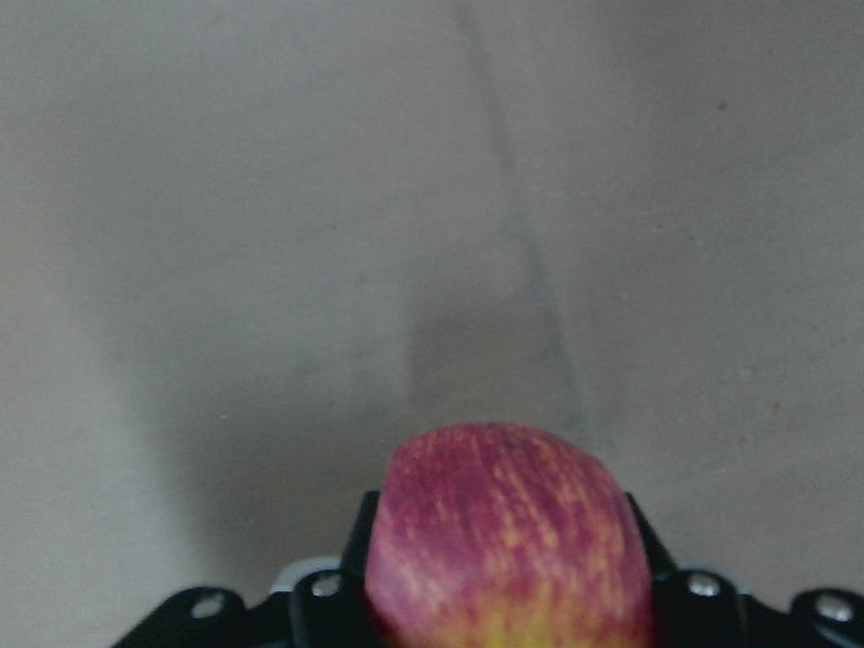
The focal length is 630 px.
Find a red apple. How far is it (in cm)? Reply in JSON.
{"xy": [505, 546], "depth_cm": 10.0}
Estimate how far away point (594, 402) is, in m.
0.18
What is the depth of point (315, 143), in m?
0.18
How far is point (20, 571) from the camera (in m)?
0.20
